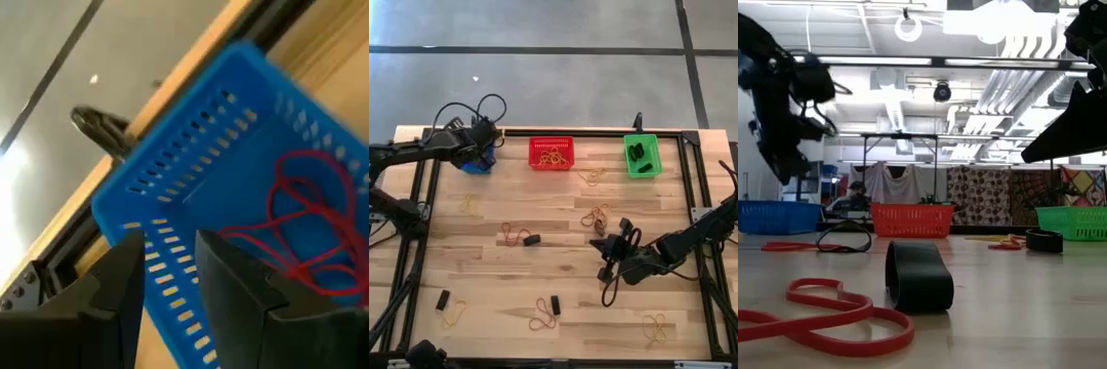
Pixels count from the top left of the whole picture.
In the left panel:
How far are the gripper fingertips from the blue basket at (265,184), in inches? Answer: 3.7 in
